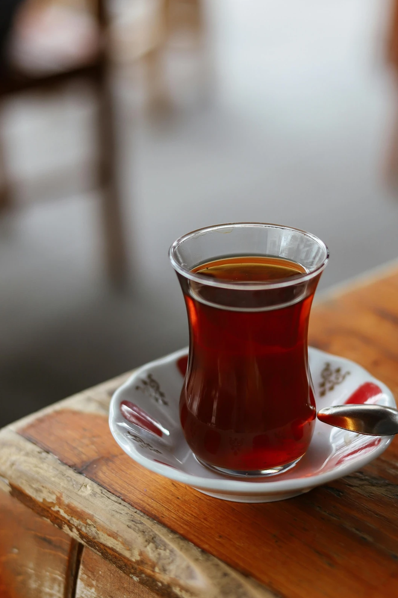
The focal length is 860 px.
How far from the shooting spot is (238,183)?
93.3 inches

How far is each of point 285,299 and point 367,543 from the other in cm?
12

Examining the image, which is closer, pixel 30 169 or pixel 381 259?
pixel 381 259

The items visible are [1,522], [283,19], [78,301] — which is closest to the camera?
[1,522]

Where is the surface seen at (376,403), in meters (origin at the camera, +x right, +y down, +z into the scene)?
(0.09, 0.05, 0.44)

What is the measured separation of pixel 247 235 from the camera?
461 millimetres

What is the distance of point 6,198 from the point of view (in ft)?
5.14

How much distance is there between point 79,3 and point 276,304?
9.13ft

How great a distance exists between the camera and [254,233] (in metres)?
0.46

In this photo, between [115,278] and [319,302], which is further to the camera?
[115,278]

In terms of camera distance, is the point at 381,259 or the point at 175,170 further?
the point at 175,170

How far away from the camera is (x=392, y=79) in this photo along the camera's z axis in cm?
311

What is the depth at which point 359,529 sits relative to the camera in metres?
0.41

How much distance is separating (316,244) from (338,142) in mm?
2287

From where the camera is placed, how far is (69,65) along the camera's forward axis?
5.10ft

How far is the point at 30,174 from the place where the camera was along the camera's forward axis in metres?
2.49

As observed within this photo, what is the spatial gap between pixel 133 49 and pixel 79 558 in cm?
251

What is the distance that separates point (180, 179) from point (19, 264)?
2.10ft

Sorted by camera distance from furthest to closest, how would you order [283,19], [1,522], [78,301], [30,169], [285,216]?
1. [283,19]
2. [30,169]
3. [285,216]
4. [78,301]
5. [1,522]

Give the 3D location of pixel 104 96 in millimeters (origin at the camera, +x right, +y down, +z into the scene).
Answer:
(-179, -381, 1661)

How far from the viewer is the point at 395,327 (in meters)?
0.63

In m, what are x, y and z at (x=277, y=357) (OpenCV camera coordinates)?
(0.04, 0.03, 0.43)

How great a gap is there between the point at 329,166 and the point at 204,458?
213 cm
